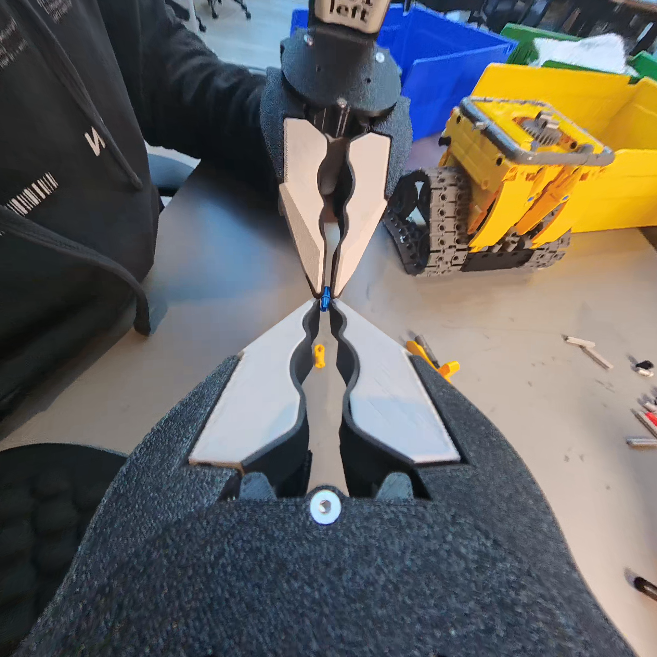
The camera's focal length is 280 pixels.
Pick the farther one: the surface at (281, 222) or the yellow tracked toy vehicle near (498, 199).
the surface at (281, 222)
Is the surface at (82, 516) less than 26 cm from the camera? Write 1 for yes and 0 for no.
1
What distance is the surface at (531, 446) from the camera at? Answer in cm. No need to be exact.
19 cm
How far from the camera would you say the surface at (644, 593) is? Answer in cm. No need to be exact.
15 cm
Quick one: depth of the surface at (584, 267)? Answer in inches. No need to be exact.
12 in
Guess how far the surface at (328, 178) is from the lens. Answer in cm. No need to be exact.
21 cm
